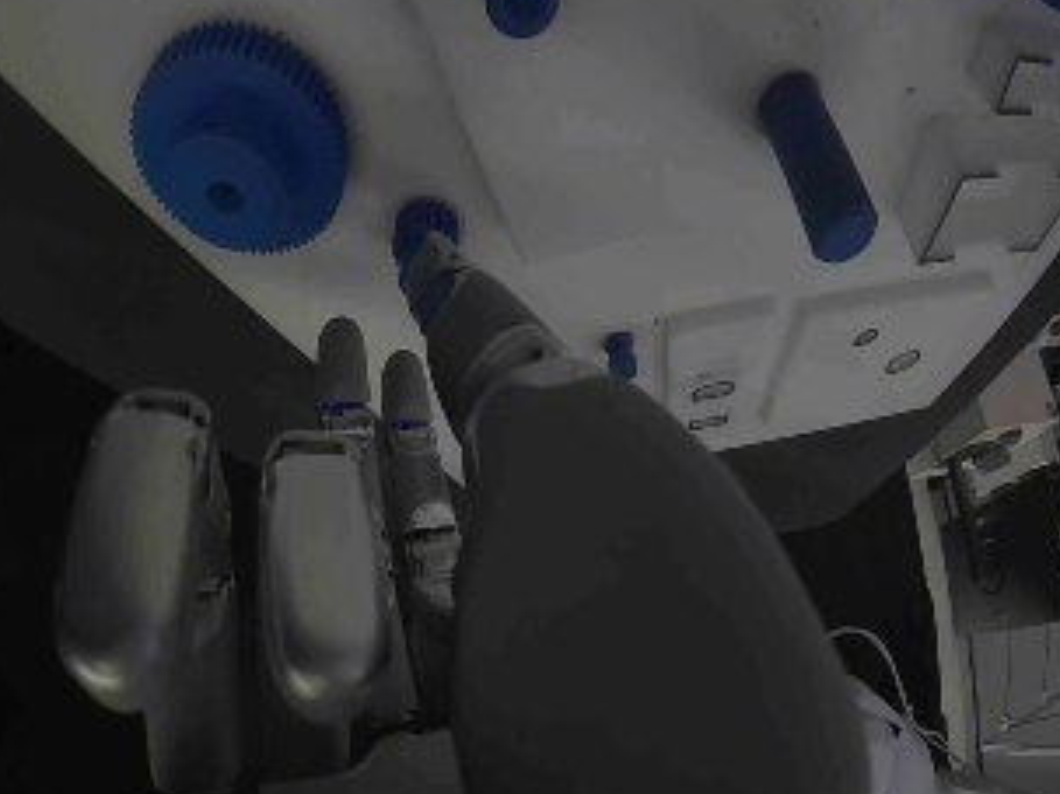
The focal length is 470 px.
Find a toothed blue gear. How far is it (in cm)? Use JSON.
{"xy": [225, 127], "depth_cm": 9.1}
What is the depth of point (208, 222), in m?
0.112
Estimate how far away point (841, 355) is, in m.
0.211
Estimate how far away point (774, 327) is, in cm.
20.2
